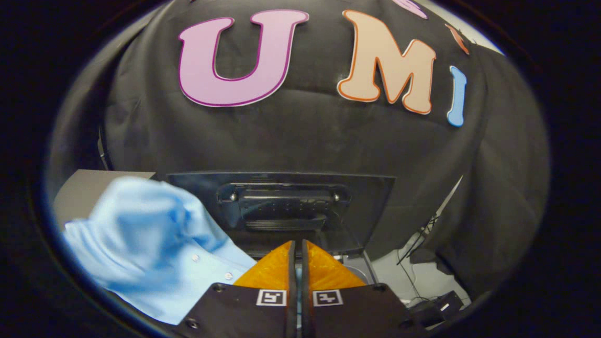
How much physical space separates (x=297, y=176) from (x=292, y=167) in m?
0.208

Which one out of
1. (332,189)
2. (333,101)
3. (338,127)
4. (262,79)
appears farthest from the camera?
(338,127)

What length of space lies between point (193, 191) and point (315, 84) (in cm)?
31.7

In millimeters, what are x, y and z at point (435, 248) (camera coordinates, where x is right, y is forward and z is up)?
(861, 714, -570)

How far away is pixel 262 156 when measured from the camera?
407mm

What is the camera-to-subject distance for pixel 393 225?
0.645 m

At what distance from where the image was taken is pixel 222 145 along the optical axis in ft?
1.265

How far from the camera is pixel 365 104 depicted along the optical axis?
349mm

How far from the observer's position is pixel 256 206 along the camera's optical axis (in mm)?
226

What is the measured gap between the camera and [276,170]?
1.414 ft

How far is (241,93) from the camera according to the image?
31.4cm

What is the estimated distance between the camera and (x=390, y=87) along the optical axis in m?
0.316

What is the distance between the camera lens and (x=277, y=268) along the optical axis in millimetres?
90

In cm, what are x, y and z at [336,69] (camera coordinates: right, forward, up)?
(7.2, 29.2, 23.7)

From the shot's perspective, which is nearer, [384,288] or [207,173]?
[384,288]

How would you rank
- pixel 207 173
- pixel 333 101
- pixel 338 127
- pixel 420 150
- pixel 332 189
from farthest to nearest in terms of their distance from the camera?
pixel 420 150, pixel 338 127, pixel 333 101, pixel 332 189, pixel 207 173

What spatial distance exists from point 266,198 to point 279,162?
0.687ft

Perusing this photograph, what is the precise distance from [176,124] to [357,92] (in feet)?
1.460

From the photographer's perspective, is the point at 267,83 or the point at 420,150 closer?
the point at 267,83

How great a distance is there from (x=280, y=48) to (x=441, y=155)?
635mm

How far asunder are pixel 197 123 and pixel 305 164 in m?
0.296

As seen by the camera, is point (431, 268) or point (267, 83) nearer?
point (267, 83)

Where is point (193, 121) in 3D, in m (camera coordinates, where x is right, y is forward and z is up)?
(-0.259, 0.345, 0.135)
